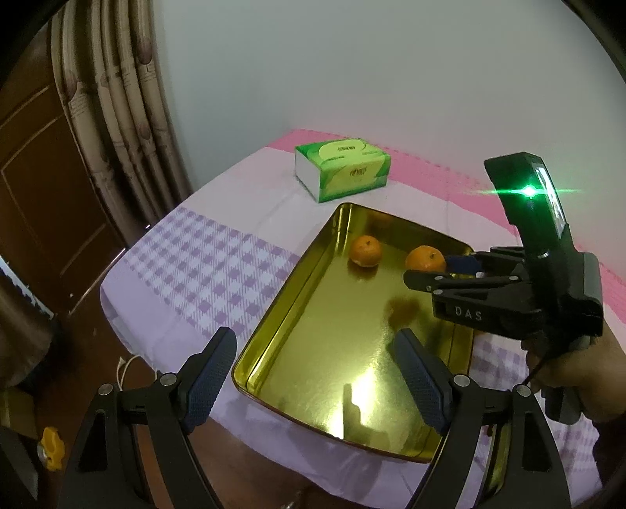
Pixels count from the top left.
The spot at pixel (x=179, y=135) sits 81.7 cm from the camera.
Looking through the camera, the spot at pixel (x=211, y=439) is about 53.5 cm away.
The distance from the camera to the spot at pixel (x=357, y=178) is 35.3 cm.
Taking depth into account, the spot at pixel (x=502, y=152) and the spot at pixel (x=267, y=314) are 54.9 cm apart.
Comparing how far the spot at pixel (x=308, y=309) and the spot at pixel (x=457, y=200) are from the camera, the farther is the spot at pixel (x=457, y=200).
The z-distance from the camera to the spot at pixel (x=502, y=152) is 35.5 cm.
